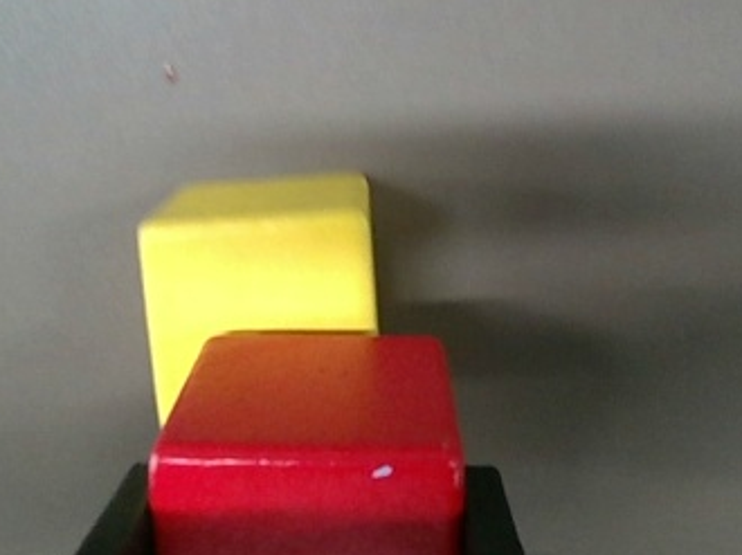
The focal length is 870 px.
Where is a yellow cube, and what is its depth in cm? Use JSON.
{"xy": [259, 275], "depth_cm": 18.4}
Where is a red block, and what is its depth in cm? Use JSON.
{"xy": [306, 531], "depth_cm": 13.8}
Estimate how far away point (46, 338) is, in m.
0.243
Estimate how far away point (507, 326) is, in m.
0.241
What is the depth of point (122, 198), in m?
0.235
